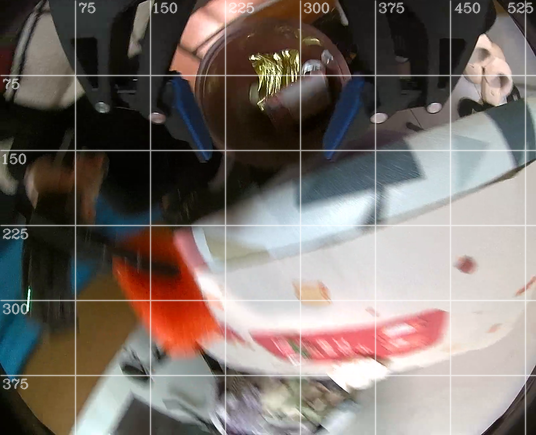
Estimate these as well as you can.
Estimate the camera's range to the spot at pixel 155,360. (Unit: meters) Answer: 0.835 m
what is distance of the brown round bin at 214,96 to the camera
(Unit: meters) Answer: 0.338 m
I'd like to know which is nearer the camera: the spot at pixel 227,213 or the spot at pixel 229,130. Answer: the spot at pixel 227,213
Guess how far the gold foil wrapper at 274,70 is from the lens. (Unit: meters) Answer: 0.374 m
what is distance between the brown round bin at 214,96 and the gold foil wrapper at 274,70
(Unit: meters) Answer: 0.154 m
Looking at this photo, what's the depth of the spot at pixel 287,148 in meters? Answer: 0.384 m
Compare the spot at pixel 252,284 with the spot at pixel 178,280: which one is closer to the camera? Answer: the spot at pixel 178,280
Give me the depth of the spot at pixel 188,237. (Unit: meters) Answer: 0.270 m
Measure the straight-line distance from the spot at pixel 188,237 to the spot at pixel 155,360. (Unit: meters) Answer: 1.151 m
